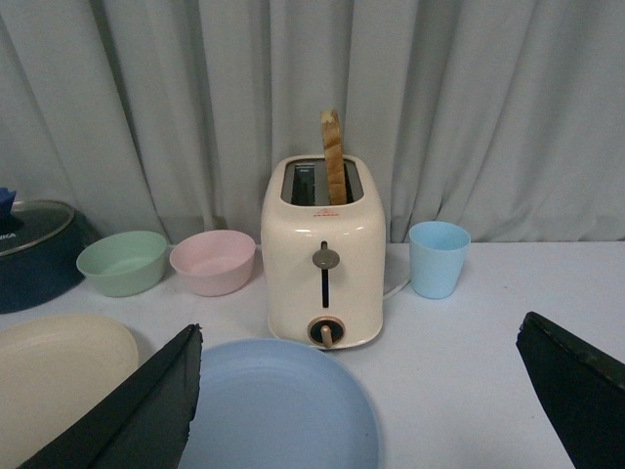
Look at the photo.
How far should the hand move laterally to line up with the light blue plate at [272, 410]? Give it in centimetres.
left by 4.7 centimetres
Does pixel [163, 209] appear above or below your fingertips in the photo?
above
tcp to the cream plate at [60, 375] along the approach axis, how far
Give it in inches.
8.2 inches
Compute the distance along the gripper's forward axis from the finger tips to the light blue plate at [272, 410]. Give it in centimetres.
16.5 centimetres
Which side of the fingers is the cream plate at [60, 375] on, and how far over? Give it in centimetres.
left by 28.1 centimetres
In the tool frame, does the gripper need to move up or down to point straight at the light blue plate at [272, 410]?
down
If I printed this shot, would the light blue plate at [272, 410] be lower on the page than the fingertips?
yes
